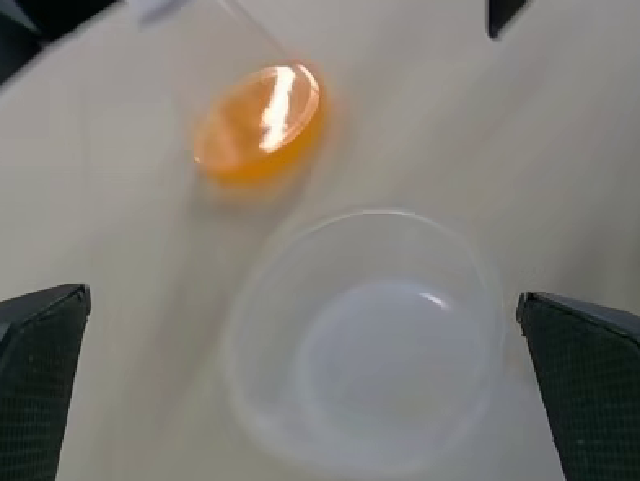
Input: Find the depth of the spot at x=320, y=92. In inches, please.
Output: That's 17.1 in.
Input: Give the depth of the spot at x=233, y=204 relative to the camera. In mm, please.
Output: The spot at x=233, y=204 sits about 426 mm away.
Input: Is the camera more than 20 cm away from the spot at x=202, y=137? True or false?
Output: True
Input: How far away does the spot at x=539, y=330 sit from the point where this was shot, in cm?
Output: The camera is 10.2 cm from the spot at x=539, y=330.
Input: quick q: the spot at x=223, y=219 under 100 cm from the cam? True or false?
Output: True
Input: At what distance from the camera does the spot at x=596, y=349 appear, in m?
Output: The camera is 0.085 m from the spot at x=596, y=349.
